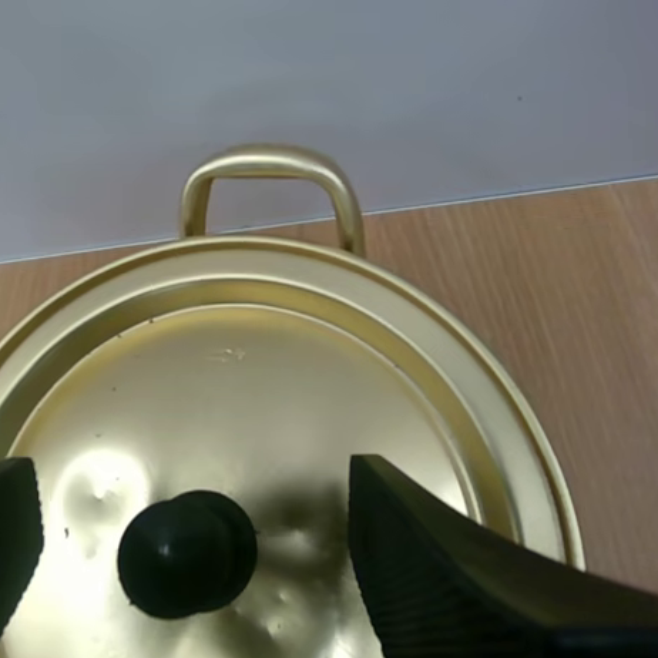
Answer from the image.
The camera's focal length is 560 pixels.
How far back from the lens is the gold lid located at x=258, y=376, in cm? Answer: 15.2 centimeters
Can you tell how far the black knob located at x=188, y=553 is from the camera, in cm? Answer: 11.3 centimeters
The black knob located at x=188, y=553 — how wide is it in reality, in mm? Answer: 33 millimeters
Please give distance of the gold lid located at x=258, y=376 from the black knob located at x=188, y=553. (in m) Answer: 0.053 meters
